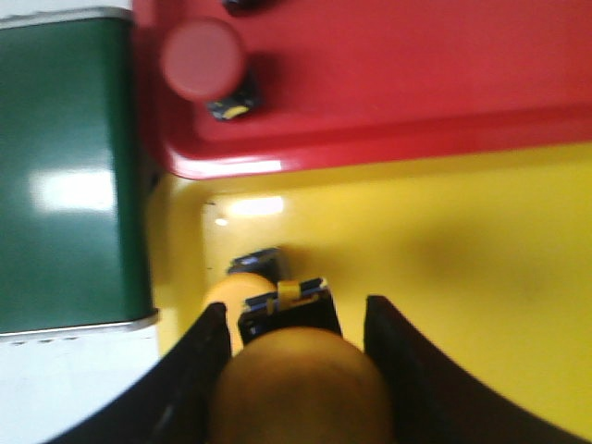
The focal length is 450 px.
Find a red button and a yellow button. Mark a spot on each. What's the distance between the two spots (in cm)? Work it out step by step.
Red button: at (201, 56), depth ~ 21.0 cm
Yellow button: at (302, 388), depth ~ 8.6 cm
Offset across the image ~ 11.3 cm
Depth offset = 21.0 - 8.6 = 12.4 cm
Straight-line distance = sqrt(offset across the image**2 + depth offset**2) = sqrt(11.3**2 + 12.4**2) = 16.8 cm
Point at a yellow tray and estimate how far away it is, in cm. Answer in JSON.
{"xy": [463, 250], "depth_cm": 28.1}
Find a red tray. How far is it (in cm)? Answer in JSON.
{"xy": [417, 74], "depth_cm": 27.0}
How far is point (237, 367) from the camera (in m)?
0.093
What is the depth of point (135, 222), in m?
0.228
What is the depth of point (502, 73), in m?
0.267
